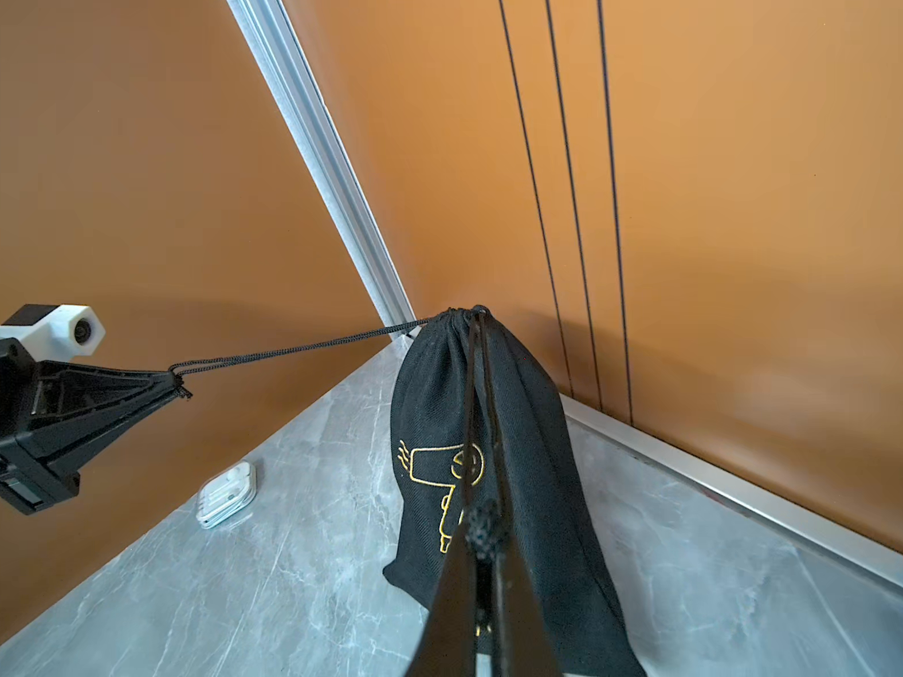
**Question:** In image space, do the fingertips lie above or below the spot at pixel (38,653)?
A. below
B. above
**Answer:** B

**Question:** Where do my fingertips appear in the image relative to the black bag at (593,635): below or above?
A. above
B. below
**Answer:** A

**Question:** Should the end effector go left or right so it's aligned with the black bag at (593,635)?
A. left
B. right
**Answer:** B

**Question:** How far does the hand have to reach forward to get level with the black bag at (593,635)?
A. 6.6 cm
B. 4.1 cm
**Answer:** A

